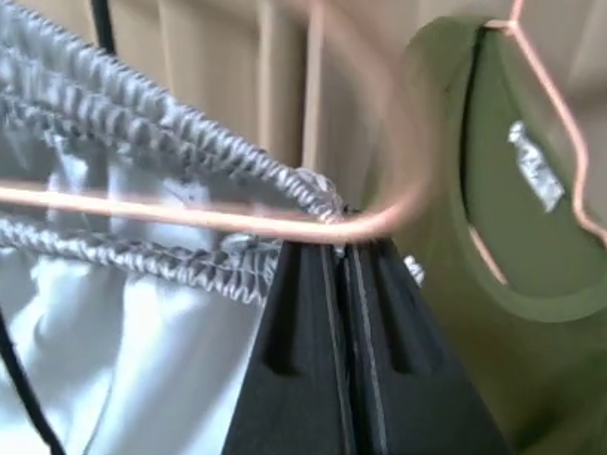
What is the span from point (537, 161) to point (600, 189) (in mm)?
278

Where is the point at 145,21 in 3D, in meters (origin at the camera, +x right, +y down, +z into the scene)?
(-0.225, -0.293, 0.693)

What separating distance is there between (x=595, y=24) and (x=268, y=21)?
13.08 inches

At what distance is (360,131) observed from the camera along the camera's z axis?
0.604m

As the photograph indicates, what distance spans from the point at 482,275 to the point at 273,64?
0.385 meters

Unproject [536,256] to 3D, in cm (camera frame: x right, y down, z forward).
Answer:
(14.0, 1.8, 29.1)

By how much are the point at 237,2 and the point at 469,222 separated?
1.223ft

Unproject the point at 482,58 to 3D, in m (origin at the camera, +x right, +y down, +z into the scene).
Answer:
(0.123, -0.116, 0.337)

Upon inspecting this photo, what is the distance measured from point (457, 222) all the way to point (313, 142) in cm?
28.1

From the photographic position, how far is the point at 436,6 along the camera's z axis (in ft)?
1.595

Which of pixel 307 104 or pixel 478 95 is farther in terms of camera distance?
pixel 307 104

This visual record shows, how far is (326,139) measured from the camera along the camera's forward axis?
599 millimetres

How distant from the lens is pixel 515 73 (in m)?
0.303

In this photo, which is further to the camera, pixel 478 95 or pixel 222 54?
pixel 222 54

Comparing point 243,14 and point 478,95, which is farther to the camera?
point 243,14

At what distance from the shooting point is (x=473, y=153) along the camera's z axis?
35.2 cm

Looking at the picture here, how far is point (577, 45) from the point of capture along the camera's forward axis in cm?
43.1

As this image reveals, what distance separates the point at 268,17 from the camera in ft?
1.852

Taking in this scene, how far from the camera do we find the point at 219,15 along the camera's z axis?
1.877 ft

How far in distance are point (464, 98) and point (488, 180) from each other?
2.74 inches

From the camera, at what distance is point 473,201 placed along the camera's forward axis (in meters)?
0.354
